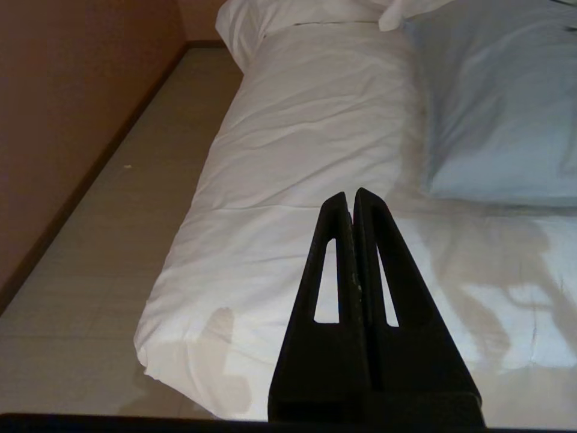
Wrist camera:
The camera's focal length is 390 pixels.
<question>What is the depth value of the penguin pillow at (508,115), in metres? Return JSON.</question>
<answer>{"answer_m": 0.385}</answer>
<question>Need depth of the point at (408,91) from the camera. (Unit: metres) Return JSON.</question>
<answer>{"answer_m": 0.697}</answer>
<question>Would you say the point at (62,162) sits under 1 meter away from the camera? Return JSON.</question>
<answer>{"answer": false}</answer>
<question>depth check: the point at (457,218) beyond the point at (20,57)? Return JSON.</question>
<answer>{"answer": false}</answer>
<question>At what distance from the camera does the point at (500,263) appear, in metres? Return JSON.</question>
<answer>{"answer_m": 0.406}</answer>
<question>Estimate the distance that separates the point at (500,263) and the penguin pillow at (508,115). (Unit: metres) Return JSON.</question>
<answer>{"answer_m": 0.156}</answer>
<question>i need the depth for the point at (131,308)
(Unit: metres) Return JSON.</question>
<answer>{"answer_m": 1.143}</answer>
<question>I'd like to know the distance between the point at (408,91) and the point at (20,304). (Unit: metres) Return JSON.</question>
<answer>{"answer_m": 1.210}</answer>
